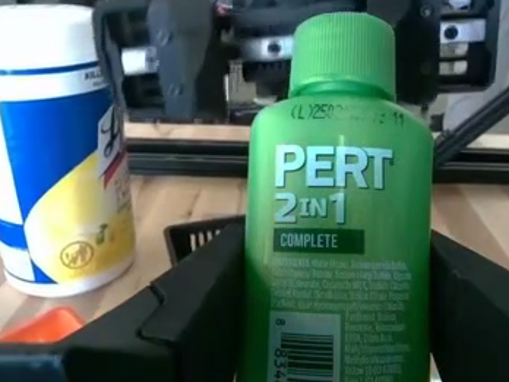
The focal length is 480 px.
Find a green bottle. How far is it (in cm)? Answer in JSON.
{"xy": [332, 378], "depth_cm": 8.2}
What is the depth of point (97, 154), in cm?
34.2
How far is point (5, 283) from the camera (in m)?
0.385
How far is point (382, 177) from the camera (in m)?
0.087
